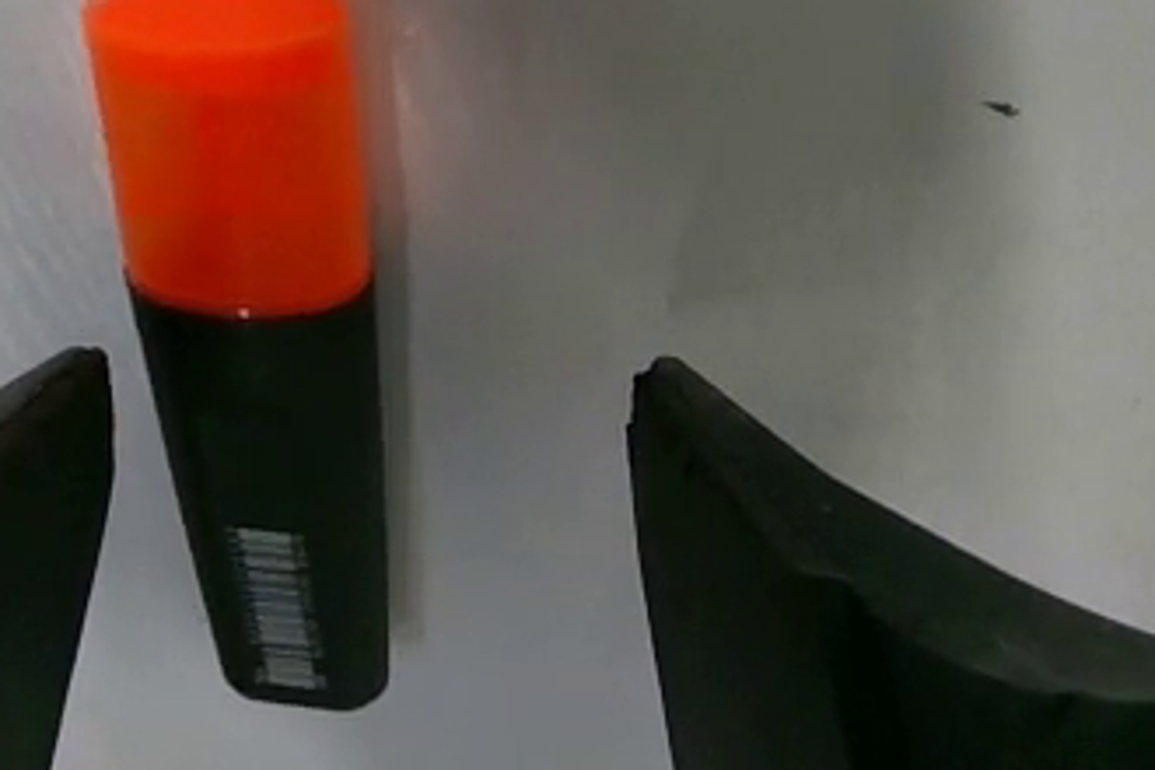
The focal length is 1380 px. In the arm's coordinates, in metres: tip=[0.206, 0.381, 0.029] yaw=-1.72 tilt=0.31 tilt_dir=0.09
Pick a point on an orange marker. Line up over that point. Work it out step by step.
Orange marker: pixel (222, 68)
Spot straight below the gripper: (370, 356)
Offset right in the image ≈ -0.013 m
Offset up in the image ≈ 0.039 m
Image right, in the arm's axes = (cos(yaw), sin(yaw)) = (cos(-1.72), sin(-1.72)) = (-0.149, -0.989)
Image up, in the arm's axes = (-sin(yaw), cos(yaw)) = (0.989, -0.149)
Move = offset right × image right + offset up × image up = -0.013 × (-0.149, -0.989) + 0.039 × (0.989, -0.149) = (0.041, 0.007) m
Goal = tip + move = (0.206, 0.381) + (0.041, 0.007) = (0.247, 0.388) m
Distance to move = √(0.041² + 0.007²) = 0.042 m
Lined up to begin with (within 0.02 m)? 0.042 ≥ 0.02, so no
